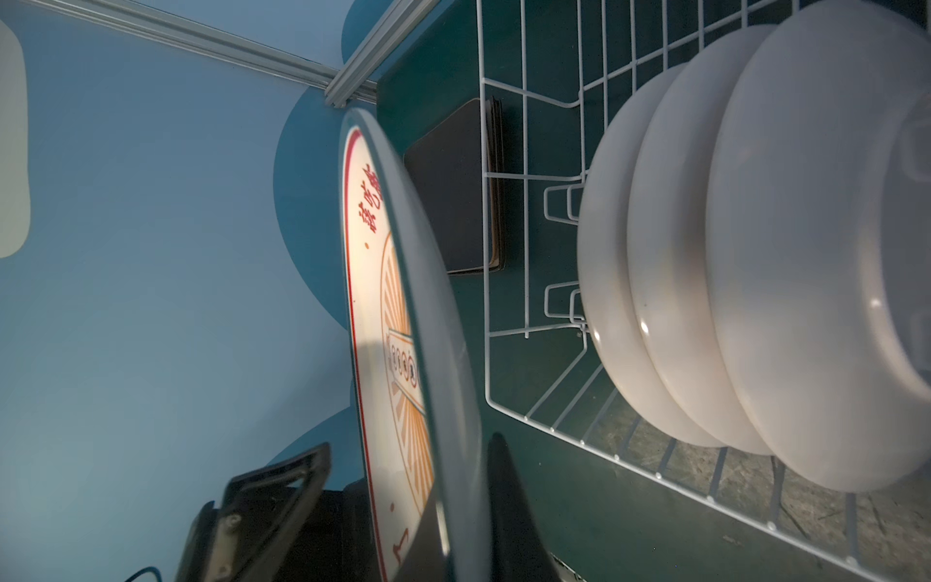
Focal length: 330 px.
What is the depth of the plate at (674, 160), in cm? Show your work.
True span ≈ 15.6 cm
Edge pixels: (698, 425), (702, 52)
Span in pixels = √((702 - 698)² + (425 - 52)²) = 373 px
Distance = focal length · true span / span in pixels = 330 · 15.6 / 373 = 13.8 cm
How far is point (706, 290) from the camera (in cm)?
12.2
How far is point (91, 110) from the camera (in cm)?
50.3
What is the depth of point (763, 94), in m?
0.116
